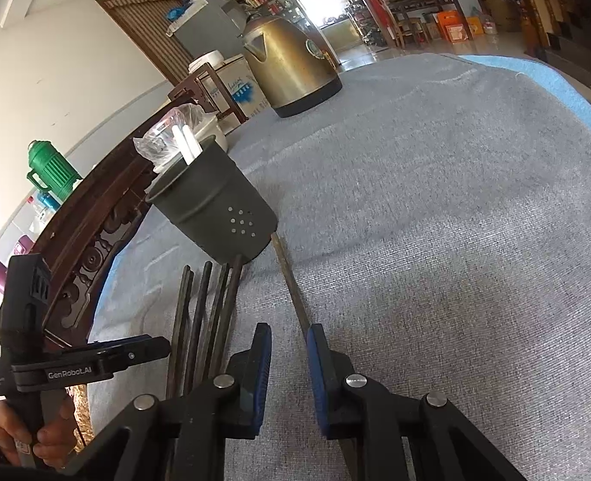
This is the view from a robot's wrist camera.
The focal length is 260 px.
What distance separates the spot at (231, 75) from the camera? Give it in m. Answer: 1.768 m.
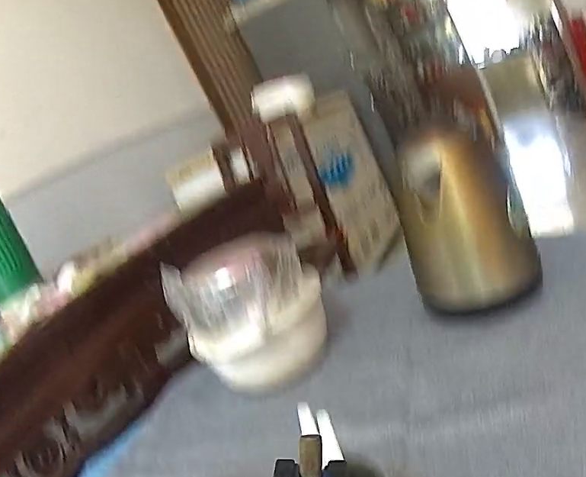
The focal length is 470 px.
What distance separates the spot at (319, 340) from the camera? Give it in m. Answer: 0.554 m.
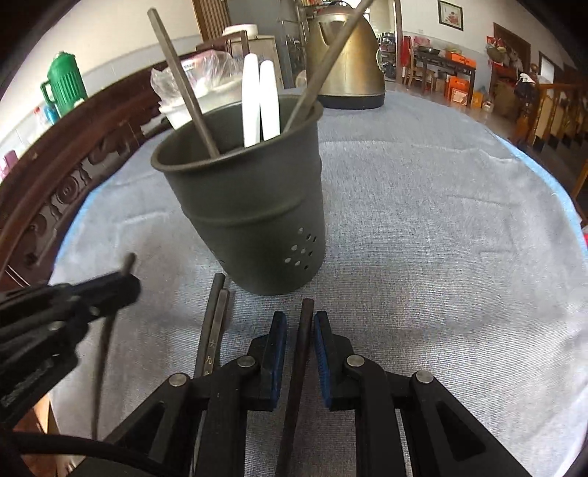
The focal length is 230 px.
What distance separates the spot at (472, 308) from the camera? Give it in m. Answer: 0.118 m.
